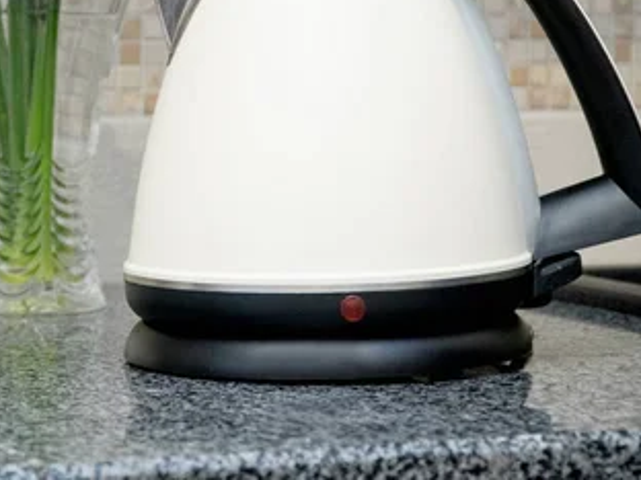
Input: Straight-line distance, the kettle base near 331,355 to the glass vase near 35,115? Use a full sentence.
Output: The segment joining the kettle base near 331,355 and the glass vase near 35,115 has a length of 0.9 ft.
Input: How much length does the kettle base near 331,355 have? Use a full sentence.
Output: The object referred to as the kettle base near 331,355 is roughly 0.5 ft long.
